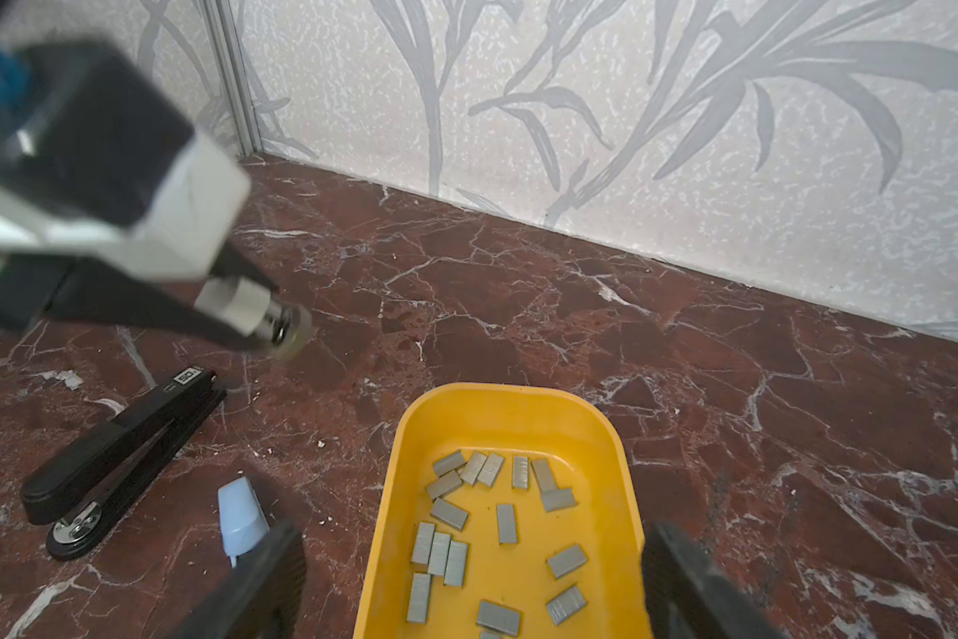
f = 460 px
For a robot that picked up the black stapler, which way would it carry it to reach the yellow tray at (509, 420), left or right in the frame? right
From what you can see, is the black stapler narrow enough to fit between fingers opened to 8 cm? yes
